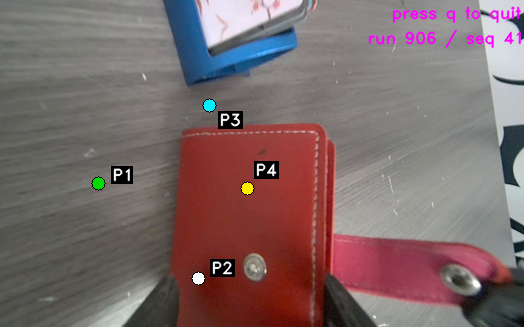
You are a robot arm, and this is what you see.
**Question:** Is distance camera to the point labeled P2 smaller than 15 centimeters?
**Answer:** yes

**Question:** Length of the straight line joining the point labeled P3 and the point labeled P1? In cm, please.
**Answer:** 6.8 centimeters

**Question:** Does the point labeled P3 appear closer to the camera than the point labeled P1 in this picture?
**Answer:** no

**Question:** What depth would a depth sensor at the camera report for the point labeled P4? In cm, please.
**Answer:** 10.2 centimeters

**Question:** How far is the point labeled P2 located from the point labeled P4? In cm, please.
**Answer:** 4.3 centimeters

